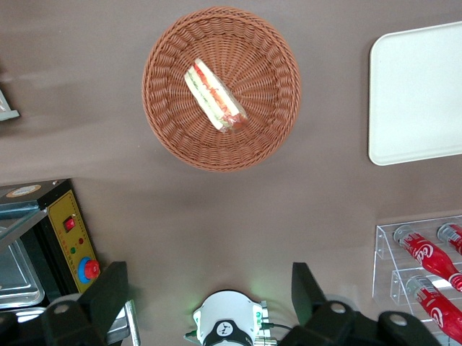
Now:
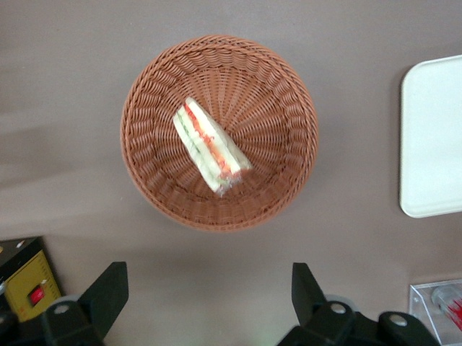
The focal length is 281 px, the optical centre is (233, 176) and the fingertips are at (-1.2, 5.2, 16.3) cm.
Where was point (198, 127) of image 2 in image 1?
[205, 82]
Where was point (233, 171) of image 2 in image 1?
[233, 115]
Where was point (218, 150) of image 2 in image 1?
[221, 98]
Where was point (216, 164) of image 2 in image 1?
[219, 109]
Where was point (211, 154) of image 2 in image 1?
[216, 102]
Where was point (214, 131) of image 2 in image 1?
[219, 84]
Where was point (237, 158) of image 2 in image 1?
[236, 106]
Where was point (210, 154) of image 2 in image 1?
[215, 102]
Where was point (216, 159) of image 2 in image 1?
[220, 105]
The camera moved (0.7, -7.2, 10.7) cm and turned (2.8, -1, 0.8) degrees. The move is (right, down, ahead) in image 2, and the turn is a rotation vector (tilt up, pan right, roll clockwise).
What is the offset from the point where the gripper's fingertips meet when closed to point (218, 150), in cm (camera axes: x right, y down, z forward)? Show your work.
Same point in image 1: (221, 98)
Lens distortion: small
With the camera's turn undone = (221, 98) rotated by (-2.8, 1, -0.8) degrees = (225, 113)
Parallax in y = 113 - 150 = -37 px
Pixels from centre = 113 - 176 = -63 px
Depth = (focal length * move down - pixels from centre * move ahead) / parallax = (281 * (-7.2) - (-63) * 10.7) / (-37) = (-2023.2 - (-674.1)) / (-37) = -1349.1 / (-37) = 36.5 cm
Right of the camera = (x - centre x) * depth / focal length = (218 - 233) * 36.5 / 281 = -1.9 cm
Down from the camera = (y - centre y) * depth / focal length = (150 - 176) * 36.5 / 281 = -3.4 cm
Offset = (right, down, depth) - fingertips = (-1.9, -3.4, 36.5) - (-1.2, 5.2, 16.3) = (-0.7, -8.6, 20.2) cm
If I closed now, would that point be between the fingertips? no
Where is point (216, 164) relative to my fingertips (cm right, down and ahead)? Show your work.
Same point in image 1: (219, 109)
Lens distortion: small
With the camera's turn undone = (219, 109) rotated by (-2.8, 1, -0.8) degrees = (223, 124)
Parallax in y = 124 - 164 = -40 px
Pixels from centre = 124 - 176 = -52 px
Depth = (focal length * move down - pixels from centre * move ahead) / parallax = (281 * (-7.2) - (-52) * 10.7) / (-40) = (-2023.2 - (-556.4)) / (-40) = -1466.8 / (-40) = 36.7 cm
Right of the camera = (x - centre x) * depth / focal length = (216 - 233) * 36.7 / 281 = -2.2 cm
Down from the camera = (y - centre y) * depth / focal length = (164 - 176) * 36.7 / 281 = -1.6 cm
Offset = (right, down, depth) - fingertips = (-2.2, -1.6, 36.7) - (-1.2, 5.2, 16.3) = (-1.0, -6.8, 20.4) cm
If I closed now, would that point be between the fingertips? no
